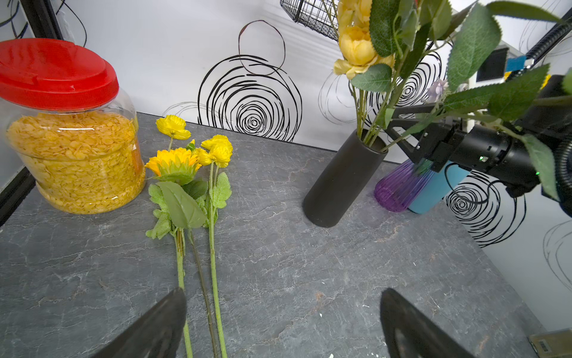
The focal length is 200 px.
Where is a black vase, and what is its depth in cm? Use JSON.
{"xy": [340, 183], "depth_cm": 38.0}
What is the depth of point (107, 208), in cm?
32.3
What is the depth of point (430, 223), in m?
0.633
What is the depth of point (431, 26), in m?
0.192
